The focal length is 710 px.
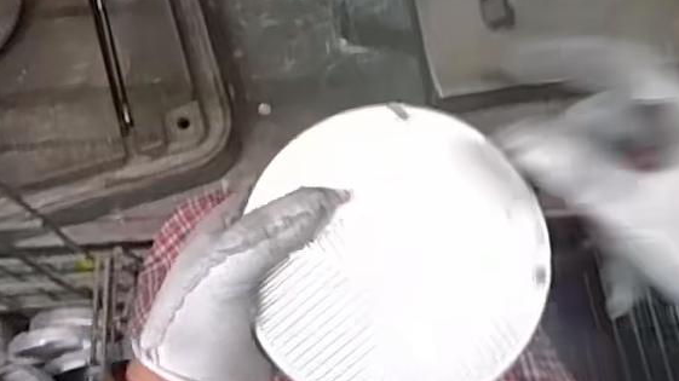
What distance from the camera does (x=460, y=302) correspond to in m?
0.325

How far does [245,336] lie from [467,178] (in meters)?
0.126

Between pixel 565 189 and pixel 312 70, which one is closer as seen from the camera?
pixel 565 189

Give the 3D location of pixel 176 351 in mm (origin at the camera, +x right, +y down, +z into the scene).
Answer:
(-73, 72, 311)

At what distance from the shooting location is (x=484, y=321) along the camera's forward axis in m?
0.323

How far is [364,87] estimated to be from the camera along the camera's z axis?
756 millimetres

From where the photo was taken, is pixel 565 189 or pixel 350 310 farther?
pixel 350 310

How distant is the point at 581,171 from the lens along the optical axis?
283 mm

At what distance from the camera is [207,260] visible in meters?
0.309

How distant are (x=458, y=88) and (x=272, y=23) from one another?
46.9 cm

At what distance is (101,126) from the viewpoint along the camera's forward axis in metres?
0.671

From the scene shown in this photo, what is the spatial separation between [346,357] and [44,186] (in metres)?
0.436

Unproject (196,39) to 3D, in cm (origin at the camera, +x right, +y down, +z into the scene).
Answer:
(-14.7, -15.5, 72.8)

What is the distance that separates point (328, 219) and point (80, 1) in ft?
1.671

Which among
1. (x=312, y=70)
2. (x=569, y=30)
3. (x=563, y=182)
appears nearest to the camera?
(x=563, y=182)

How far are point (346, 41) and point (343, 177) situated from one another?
0.469 m

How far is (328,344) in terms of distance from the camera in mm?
329

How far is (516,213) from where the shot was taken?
0.320 m

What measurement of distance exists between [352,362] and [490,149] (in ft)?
0.381

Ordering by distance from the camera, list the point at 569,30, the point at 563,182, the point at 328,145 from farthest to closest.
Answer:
the point at 569,30
the point at 328,145
the point at 563,182

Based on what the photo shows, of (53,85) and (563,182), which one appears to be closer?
(563,182)

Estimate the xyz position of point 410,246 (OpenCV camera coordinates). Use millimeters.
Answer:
(33, 26, 328)

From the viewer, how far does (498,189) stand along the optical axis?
0.321 meters
